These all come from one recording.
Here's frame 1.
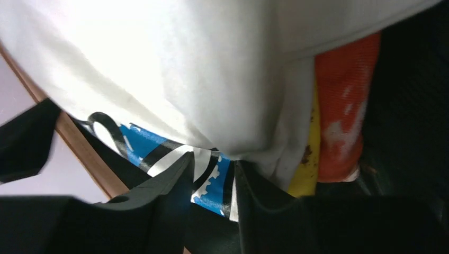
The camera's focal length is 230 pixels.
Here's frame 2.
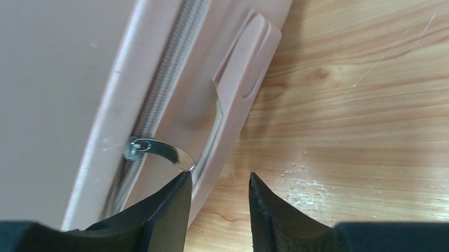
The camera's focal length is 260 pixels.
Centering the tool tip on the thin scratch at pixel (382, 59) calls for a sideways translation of 10.7 cm right.
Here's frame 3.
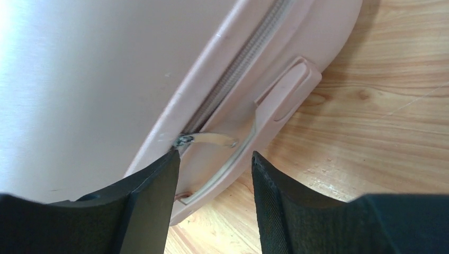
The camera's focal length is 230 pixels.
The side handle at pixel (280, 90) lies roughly 6.3 cm from the fingertips.
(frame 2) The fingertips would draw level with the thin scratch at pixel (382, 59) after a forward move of 7.2 cm.
